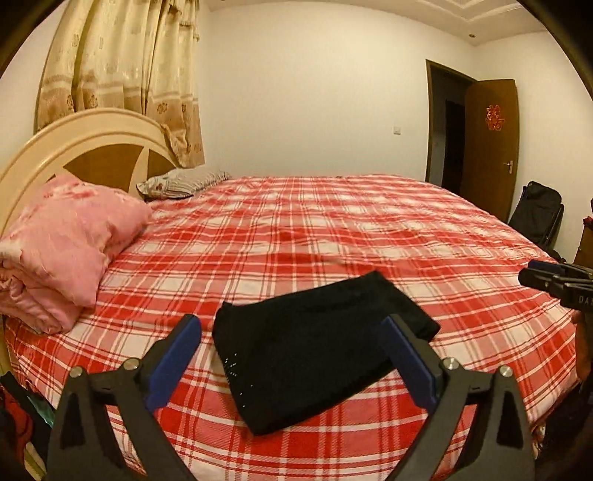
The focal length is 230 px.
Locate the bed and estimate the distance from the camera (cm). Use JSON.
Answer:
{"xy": [334, 229], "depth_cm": 63.9}

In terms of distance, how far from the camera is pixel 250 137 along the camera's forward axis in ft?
6.934

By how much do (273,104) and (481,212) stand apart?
206.5cm

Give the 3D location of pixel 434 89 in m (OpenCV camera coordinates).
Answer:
(2.743, -3.102, 2.780)

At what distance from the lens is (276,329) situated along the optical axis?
0.271 metres

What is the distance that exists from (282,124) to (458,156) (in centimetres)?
348.4

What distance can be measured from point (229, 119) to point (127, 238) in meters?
2.002

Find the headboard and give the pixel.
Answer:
(85,144)

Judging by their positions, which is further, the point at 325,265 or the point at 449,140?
the point at 449,140

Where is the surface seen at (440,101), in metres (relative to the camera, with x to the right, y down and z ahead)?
(2.881, -2.911, 2.887)

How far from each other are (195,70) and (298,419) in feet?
7.105

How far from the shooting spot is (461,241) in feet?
1.848

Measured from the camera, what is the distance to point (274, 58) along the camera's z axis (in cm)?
170.0

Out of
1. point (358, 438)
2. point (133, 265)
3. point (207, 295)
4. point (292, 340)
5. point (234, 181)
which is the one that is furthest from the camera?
point (234, 181)

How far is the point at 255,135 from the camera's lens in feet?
6.910

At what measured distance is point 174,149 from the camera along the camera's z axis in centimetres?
125.6

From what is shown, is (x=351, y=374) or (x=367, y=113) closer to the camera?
(x=351, y=374)

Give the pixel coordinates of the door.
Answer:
(495, 117)

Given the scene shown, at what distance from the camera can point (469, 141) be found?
2.074 m

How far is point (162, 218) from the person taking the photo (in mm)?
762
